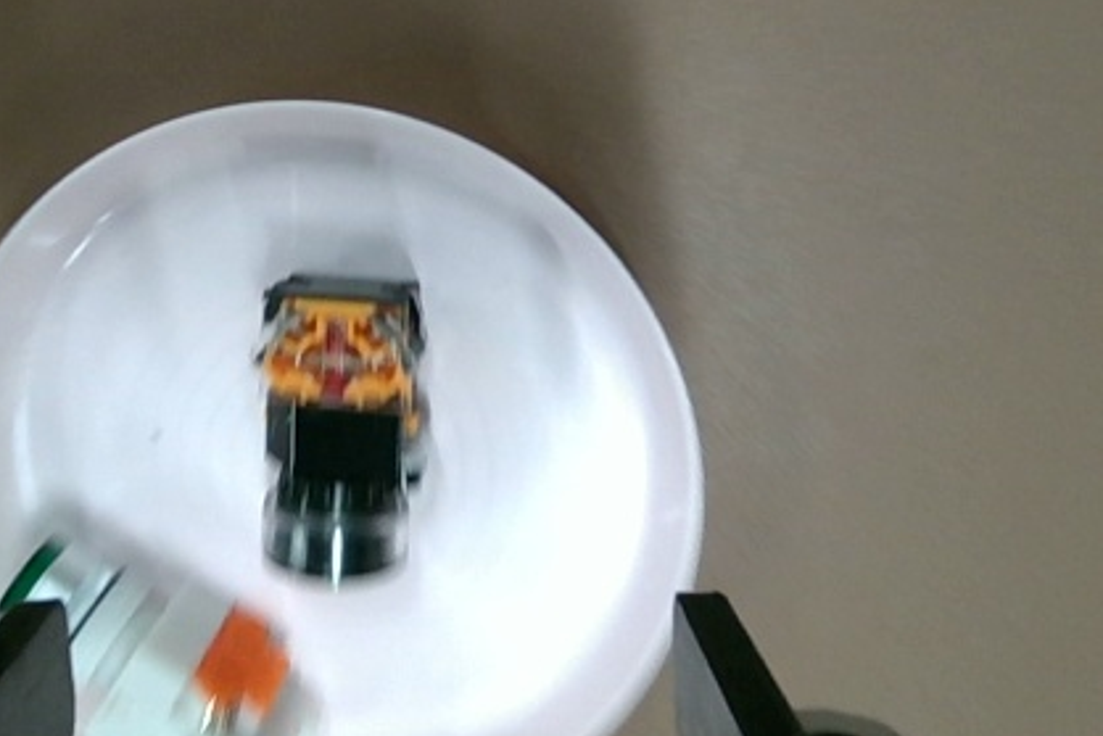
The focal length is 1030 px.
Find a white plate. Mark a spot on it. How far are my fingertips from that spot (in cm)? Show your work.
Where the fingertips would meet: at (371, 613), depth: about 16.4 cm
White plate: at (476, 671), depth: about 25.9 cm
Ahead = object depth - fingertip depth = 25.9 - 16.4 = 9.5 cm
Right of the fingertips: about 2.0 cm
Down from the fingertips: about 5.0 cm
Total distance = sqrt(ahead^2 + right^2 + down^2) = sqrt(9.5^2 + 2.0^2 + 5.0^2) = 10.9 cm
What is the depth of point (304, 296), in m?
0.225
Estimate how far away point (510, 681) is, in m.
0.258
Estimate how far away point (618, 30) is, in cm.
23.5
